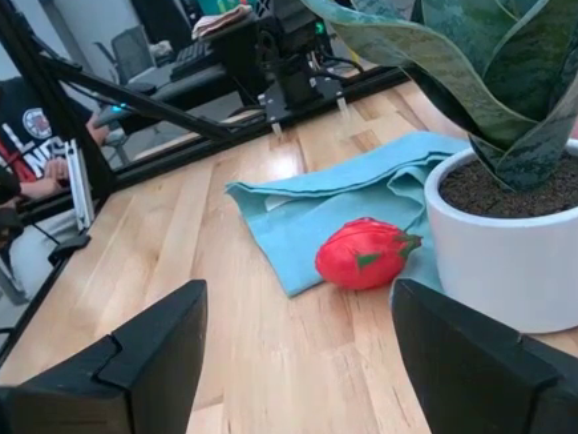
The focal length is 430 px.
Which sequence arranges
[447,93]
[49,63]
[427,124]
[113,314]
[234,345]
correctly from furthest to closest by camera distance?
1. [49,63]
2. [427,124]
3. [113,314]
4. [234,345]
5. [447,93]

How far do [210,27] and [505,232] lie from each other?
88.3 centimetres

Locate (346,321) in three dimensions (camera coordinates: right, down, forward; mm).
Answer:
(39, 73, 303)

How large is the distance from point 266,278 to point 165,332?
0.306 m

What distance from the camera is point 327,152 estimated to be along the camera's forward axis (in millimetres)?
565

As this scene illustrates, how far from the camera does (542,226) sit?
0.206 meters

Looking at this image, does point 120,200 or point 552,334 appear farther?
point 120,200

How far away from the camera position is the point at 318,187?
1.475 ft

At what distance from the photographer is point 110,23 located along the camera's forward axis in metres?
3.981

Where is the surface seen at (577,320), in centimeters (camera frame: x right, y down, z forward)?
(15.4, 5.5, 23.7)

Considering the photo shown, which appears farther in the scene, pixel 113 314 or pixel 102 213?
pixel 102 213

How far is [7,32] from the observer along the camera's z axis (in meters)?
0.582

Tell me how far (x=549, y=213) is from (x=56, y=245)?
618 mm

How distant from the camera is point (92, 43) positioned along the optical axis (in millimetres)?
4014

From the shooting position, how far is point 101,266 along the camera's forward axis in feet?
1.702

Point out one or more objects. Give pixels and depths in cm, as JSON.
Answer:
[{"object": "white pot", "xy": [522, 248], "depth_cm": 21.5}]

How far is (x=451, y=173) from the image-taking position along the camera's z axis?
0.907ft

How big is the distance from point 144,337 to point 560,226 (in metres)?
0.202
